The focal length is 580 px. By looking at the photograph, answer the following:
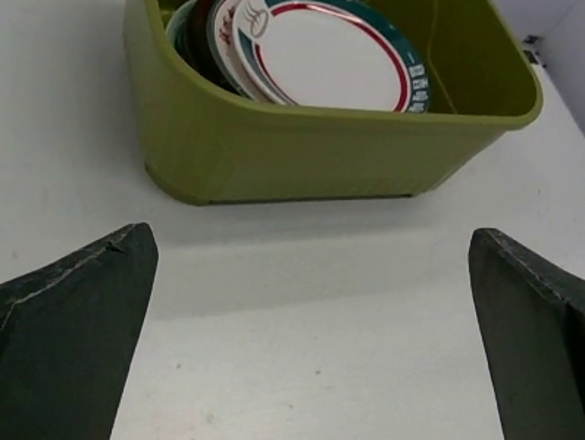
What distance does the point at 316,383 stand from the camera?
49.0cm

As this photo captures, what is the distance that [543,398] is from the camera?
9.8 cm

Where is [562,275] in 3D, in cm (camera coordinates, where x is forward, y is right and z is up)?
(10.5, 5.0, -1.0)

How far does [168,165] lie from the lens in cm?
48.7

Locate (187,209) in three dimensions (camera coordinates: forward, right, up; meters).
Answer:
(0.527, -0.094, 0.010)

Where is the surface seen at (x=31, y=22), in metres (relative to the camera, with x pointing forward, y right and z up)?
(0.565, -0.255, 0.193)

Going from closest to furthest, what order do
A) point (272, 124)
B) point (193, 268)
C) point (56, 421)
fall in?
point (56, 421) → point (272, 124) → point (193, 268)

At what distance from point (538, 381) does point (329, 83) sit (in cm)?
46.1

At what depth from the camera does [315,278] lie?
1.773ft

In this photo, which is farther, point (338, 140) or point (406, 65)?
point (406, 65)

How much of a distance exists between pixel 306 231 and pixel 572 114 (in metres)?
0.620

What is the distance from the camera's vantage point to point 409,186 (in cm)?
59.5

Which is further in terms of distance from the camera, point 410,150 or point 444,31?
point 444,31

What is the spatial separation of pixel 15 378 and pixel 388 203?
1.808 feet

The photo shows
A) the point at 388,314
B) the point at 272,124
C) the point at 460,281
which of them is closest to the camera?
the point at 272,124

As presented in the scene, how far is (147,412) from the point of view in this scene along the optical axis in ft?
1.416

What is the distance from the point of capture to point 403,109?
21.25 inches

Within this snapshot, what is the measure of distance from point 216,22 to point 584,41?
0.699 metres

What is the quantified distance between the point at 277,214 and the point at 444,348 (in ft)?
0.673

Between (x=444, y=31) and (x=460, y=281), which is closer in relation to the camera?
(x=460, y=281)

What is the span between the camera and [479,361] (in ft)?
1.839

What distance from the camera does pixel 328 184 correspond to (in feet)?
1.776

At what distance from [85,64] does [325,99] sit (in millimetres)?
240
